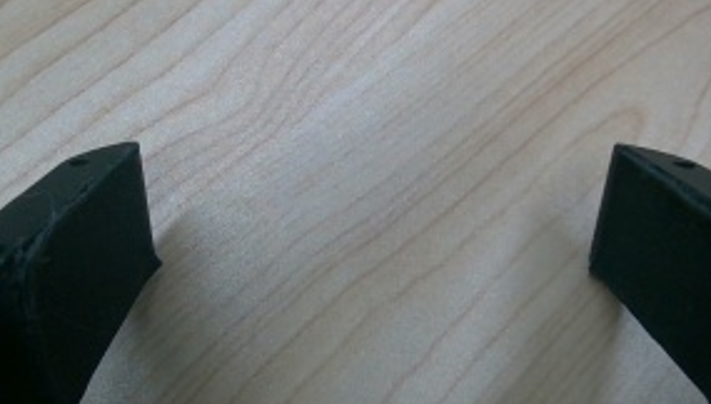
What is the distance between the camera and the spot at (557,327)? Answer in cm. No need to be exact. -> approximately 10 cm
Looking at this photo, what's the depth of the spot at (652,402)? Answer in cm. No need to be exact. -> approximately 10 cm
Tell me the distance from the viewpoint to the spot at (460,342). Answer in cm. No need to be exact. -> approximately 10 cm
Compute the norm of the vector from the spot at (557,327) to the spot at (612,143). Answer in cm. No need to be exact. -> approximately 4 cm
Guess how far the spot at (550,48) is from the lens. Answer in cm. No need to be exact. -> approximately 12 cm
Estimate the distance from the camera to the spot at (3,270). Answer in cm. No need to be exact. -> approximately 6 cm
